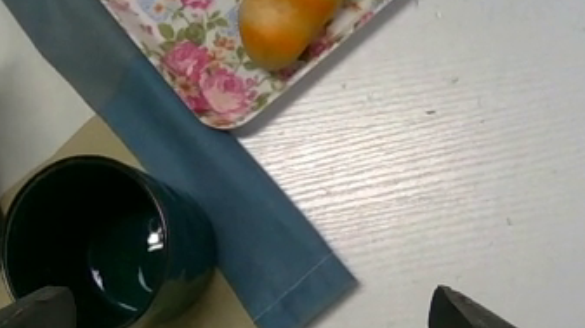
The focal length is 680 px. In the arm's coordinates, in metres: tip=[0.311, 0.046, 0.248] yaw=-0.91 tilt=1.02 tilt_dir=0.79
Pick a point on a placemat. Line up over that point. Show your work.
Placemat: at (243, 221)
Where the gripper would land: (358, 308)
Offset right in the picture: about -0.064 m
Offset up in the picture: about 0.050 m
Picture right, in the arm's axes = (cos(yaw), sin(yaw)) = (cos(-0.91), sin(-0.91)) = (0.614, -0.790)
Picture up, in the arm's axes = (-sin(yaw), cos(yaw)) = (0.790, 0.614)
Move = offset right * picture right + offset up * picture up = -0.064 * (0.614, -0.790) + 0.050 * (0.790, 0.614) = (0.000, 0.081) m
Goal = tip + move = (0.311, 0.046) + (0.000, 0.081) = (0.311, 0.127) m
Length of the move = sqrt(0.000^2 + 0.081^2) = 0.081 m
Already lined up (within 0.02 m)? 0.081 >= 0.02, so no
